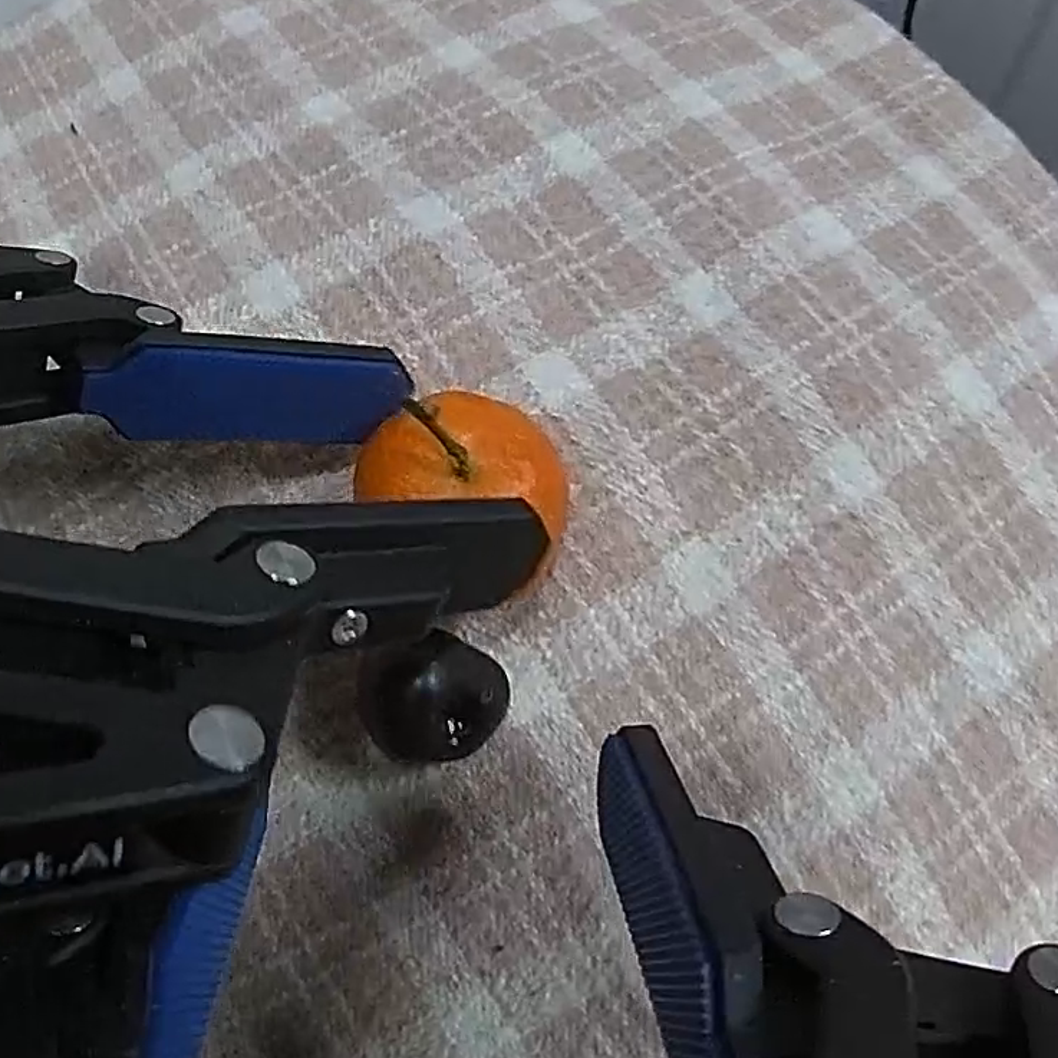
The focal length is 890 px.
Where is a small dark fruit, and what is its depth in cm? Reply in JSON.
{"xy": [437, 699], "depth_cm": 13.7}
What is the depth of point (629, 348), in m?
0.18
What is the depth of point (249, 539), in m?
0.10
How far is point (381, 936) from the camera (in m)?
0.14
